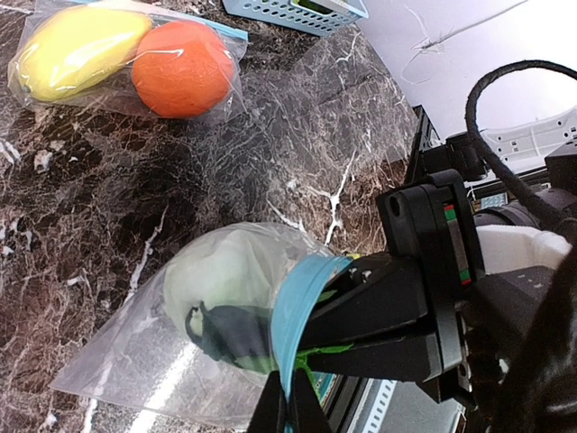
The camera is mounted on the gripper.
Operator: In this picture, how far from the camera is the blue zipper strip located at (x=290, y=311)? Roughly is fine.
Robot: 9 centimeters
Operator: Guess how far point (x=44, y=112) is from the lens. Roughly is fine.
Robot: 16 centimeters
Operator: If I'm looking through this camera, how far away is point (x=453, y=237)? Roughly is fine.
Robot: 10 centimeters
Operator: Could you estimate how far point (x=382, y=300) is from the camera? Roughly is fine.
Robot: 10 centimeters
